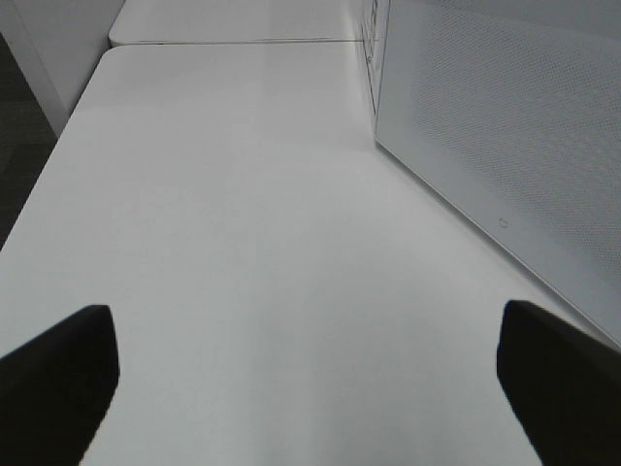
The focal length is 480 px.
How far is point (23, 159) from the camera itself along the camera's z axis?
148.0 centimetres

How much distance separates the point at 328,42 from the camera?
66.8cm

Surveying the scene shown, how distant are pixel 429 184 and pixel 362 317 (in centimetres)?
16.0

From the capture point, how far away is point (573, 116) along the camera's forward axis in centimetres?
30.6

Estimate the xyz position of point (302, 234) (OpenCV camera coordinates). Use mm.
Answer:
(-6, 21, 441)

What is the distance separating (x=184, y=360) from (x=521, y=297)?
0.271 m

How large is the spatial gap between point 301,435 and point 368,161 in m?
0.281

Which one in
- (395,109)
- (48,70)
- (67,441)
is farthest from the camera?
(48,70)

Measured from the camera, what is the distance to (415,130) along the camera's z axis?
0.450m

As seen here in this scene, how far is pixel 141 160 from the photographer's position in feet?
1.686

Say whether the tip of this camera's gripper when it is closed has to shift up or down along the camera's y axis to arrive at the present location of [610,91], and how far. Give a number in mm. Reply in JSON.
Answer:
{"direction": "up", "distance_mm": 101}

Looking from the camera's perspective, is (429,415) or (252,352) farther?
(252,352)

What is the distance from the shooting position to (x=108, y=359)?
0.115m

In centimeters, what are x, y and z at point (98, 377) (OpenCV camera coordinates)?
(-4.8, 3.8, 11.0)

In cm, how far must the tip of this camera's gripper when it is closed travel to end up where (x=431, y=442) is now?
24.6

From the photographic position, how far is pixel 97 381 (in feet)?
0.359

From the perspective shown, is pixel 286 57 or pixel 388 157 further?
pixel 286 57

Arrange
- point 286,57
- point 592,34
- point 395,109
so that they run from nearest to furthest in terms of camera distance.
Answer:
point 592,34, point 395,109, point 286,57

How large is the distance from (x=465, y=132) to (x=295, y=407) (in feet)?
0.825

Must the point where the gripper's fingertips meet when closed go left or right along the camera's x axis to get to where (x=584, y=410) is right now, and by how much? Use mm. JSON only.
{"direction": "right", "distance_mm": 51}

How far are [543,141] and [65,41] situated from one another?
53.2 centimetres

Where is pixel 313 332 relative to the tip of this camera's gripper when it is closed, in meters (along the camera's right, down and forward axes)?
(0.004, 0.062, 0.253)

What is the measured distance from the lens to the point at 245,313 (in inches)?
15.25

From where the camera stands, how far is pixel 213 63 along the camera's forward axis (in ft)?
2.095

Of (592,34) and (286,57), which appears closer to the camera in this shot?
(592,34)

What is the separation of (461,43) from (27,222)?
16.36 inches

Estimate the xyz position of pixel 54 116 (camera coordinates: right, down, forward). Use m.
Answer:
(-0.305, -0.115, 0.580)
